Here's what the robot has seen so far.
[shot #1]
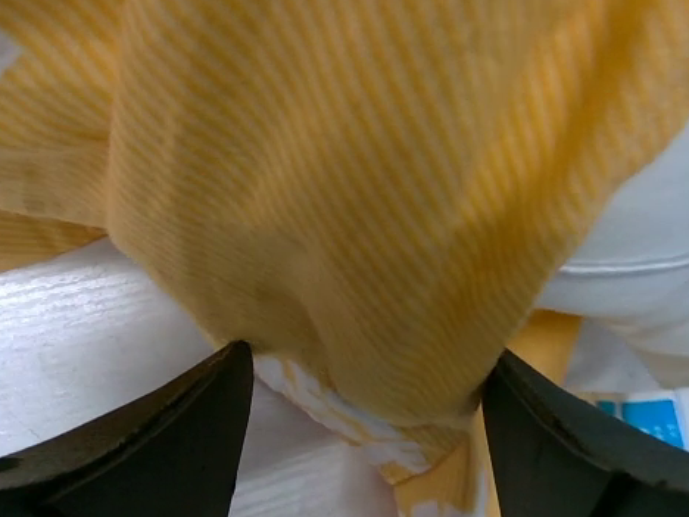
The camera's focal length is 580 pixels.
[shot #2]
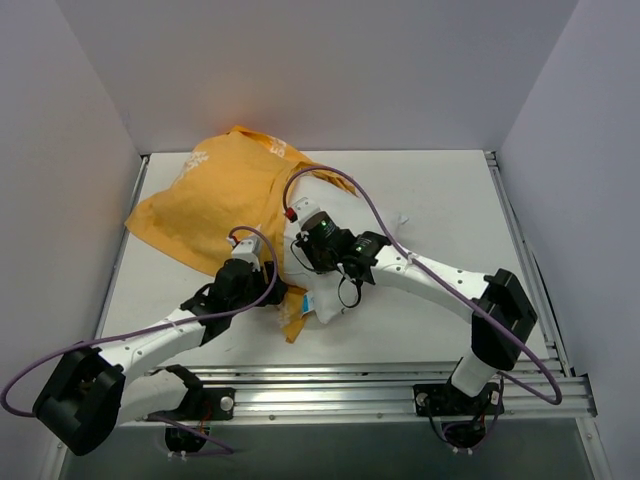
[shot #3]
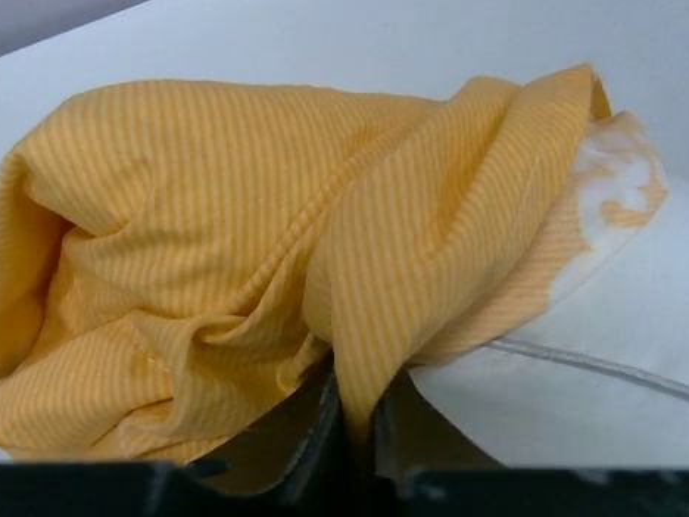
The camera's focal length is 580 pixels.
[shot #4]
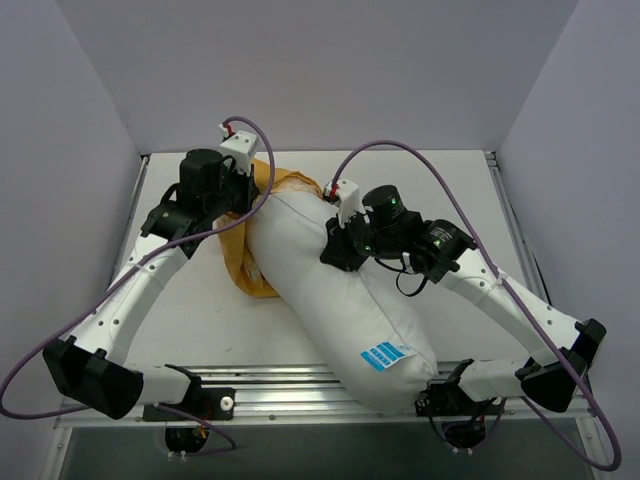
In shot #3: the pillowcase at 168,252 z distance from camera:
5.7 inches.
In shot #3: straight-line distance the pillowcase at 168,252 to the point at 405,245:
2.4 inches.
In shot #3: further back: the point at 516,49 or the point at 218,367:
The point at 516,49.
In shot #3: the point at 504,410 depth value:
6.1 inches.
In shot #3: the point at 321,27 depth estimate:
20.9 inches.
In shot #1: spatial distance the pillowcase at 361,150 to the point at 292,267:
1.3 inches.
